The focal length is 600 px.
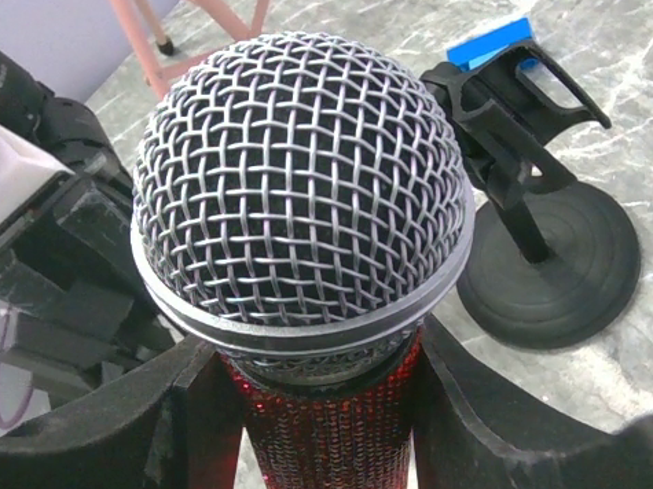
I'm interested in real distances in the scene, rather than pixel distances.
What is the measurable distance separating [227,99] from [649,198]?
0.352 meters

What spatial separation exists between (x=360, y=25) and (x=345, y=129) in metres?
0.547

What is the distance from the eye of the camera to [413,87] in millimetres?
89

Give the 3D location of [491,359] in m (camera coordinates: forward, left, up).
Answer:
(0.375, -0.105, -0.073)

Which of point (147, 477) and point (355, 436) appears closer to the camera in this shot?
point (147, 477)

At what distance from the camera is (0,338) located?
69.5 cm

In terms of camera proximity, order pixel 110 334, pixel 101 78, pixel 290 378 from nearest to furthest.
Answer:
pixel 290 378 < pixel 110 334 < pixel 101 78

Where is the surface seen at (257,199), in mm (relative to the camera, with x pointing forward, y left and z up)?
(77, 9, 6)

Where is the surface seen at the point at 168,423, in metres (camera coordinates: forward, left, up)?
(0.085, 0.022, -0.025)

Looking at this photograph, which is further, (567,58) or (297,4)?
(297,4)

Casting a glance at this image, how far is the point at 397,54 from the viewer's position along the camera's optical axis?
0.539 meters

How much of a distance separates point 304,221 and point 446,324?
342mm

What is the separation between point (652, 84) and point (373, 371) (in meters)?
0.381

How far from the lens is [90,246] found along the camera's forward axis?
0.271 meters

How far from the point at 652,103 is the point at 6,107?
1.264 feet

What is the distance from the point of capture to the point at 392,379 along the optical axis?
0.107m

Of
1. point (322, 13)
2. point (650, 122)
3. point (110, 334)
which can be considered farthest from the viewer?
point (322, 13)

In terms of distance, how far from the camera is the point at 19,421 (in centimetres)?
61.6

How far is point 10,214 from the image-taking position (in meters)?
0.260

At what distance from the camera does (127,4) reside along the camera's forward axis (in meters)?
0.476

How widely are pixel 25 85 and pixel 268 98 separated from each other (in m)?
0.284

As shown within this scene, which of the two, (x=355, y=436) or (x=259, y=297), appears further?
(x=355, y=436)

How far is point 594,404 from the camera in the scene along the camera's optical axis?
331 millimetres
